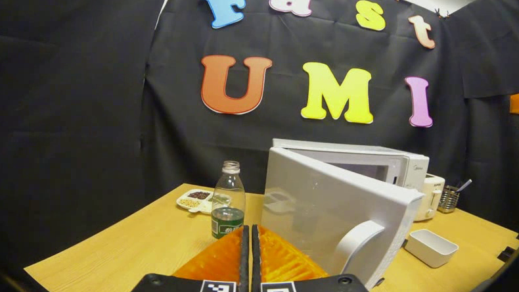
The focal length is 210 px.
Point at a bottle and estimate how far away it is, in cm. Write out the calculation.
Pixel: (229, 191)
Edges: (211, 199), (245, 200)
Apparent size = sqrt((245 - 211)^2 + (200 - 199)^2) = 34 px
Physical size: about 5.5 cm
Distance from the camera = focal length * physical size / apparent size = 210 * 5.5 / 34 = 34.0 cm
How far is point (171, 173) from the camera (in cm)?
87.7
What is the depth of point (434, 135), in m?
0.768
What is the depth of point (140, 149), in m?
0.882
